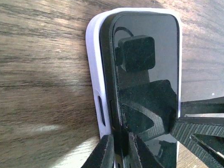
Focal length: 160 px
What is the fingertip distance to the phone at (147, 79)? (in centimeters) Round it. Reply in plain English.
The separation between the fingertips and the phone at (147, 79) measures 4 centimetres.
